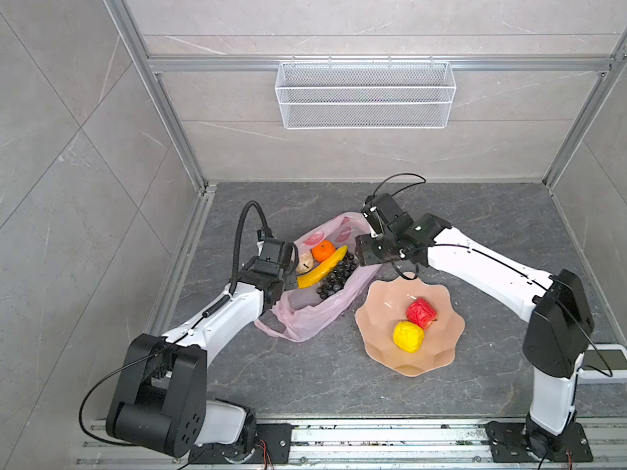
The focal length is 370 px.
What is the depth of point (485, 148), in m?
1.163
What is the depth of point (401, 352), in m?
0.850
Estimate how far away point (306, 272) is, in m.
0.986
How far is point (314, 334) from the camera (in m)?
0.857
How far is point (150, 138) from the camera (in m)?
0.989
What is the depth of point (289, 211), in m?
1.157
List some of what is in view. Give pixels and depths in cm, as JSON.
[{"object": "orange fake fruit", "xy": [322, 250], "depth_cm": 100.1}, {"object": "yellow fake lemon", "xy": [406, 334], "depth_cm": 83.8}]
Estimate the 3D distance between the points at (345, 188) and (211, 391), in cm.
69.1
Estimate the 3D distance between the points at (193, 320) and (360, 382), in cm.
46.0
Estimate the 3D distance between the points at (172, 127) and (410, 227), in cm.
81.1
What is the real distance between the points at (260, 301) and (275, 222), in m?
0.536
